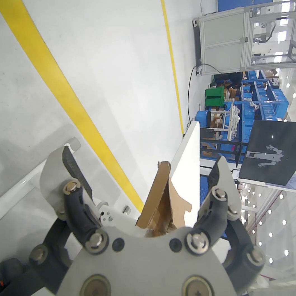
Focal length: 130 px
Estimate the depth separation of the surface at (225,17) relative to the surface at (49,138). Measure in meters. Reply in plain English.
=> Looks like 1.46 metres.
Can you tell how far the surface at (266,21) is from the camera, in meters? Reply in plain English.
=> Estimated at 1.86 metres.
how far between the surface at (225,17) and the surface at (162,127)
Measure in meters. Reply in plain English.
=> That's roughly 2.21 metres.
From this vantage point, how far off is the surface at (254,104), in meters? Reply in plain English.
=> Somewhere near 3.64 metres.
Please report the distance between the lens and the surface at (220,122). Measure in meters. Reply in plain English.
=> Maybe 3.42 metres.
